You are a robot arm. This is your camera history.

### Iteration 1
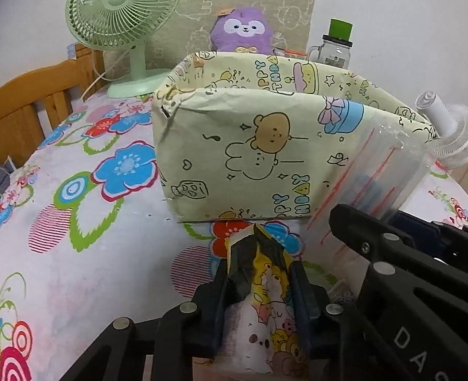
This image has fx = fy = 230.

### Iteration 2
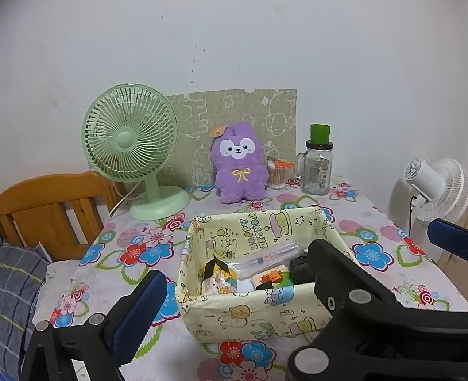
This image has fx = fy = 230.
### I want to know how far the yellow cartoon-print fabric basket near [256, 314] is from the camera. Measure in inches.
7.7

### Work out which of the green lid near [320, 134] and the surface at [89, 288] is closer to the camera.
surface at [89, 288]

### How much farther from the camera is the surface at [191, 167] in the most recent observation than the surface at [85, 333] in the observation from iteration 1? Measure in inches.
22.9

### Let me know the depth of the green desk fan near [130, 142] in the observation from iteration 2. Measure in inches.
16.1

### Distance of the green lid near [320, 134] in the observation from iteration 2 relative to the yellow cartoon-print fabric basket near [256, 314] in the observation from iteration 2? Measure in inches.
18.2

